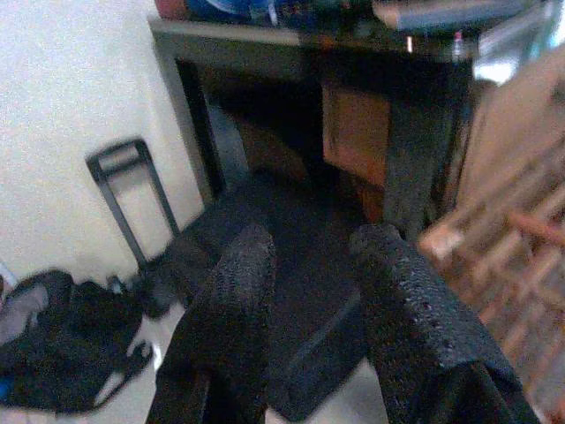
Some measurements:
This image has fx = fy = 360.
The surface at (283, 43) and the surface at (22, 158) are 59.8 cm apart.
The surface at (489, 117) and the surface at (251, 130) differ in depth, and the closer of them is the surface at (489, 117).
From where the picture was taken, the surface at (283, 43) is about 47.6 cm away.
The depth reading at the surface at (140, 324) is 83.7 cm.
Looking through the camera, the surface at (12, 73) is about 66.4 cm away.
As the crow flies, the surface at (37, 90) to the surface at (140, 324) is 54.1 cm.
